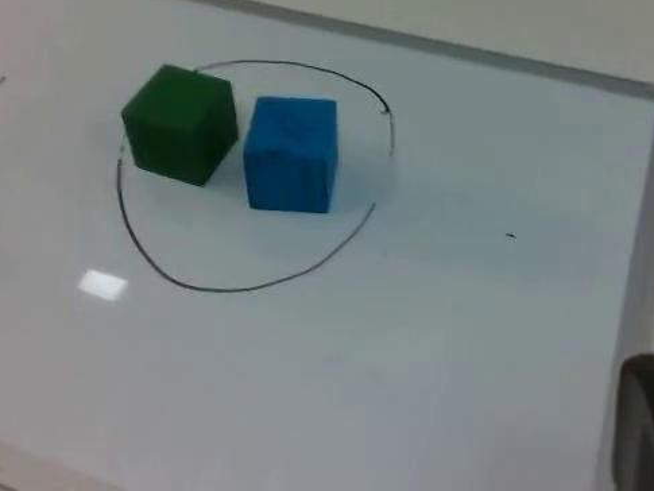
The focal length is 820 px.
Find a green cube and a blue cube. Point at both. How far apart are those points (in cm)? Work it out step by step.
Green cube: pixel (181, 119), depth ≈ 48.3 cm
Blue cube: pixel (291, 140), depth ≈ 46.5 cm
Offset in the image plane ≈ 6.8 cm
Depth offset = 48.3 - 46.5 = 1.8 cm
Straight-line distance = √(offset in the image plane² + depth offset²) = √(6.8² + 1.8²) = 7.0 cm
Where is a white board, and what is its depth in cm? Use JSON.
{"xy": [441, 359], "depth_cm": 43.0}
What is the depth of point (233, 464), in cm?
39.0
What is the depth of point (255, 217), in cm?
49.7
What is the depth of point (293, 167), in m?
0.467
